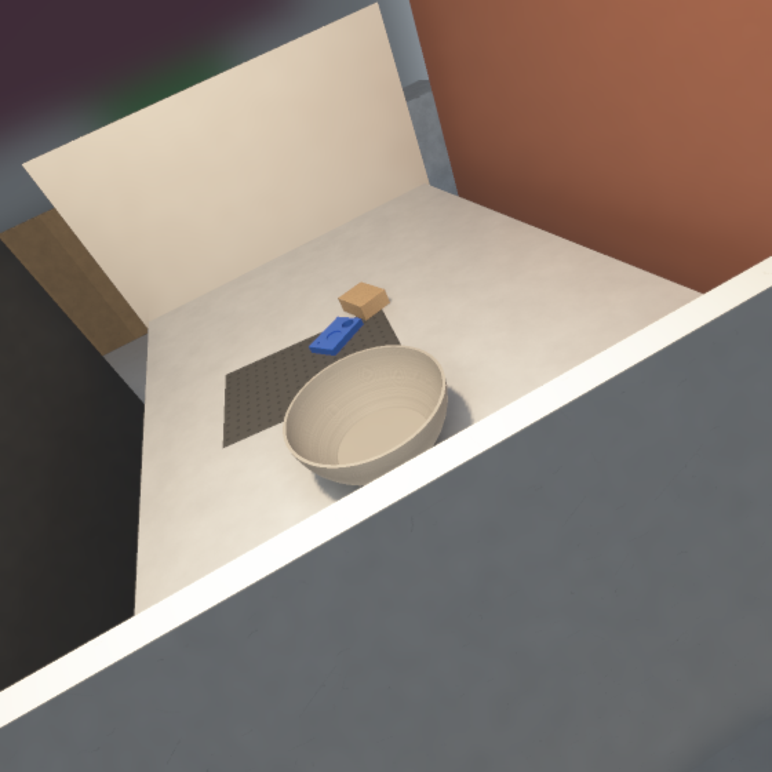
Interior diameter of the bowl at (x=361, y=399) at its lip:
7.5 inches
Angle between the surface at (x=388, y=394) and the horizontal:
53 degrees
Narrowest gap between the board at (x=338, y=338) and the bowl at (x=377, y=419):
6.2 inches
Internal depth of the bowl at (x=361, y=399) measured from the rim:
2.9 inches
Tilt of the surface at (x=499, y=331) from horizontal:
0 degrees
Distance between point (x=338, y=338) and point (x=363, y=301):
3.4 inches
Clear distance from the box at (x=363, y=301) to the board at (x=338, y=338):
0.4 inches
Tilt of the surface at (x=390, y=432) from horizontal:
0 degrees
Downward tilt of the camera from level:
37 degrees
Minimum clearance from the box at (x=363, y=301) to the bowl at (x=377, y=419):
8.6 inches
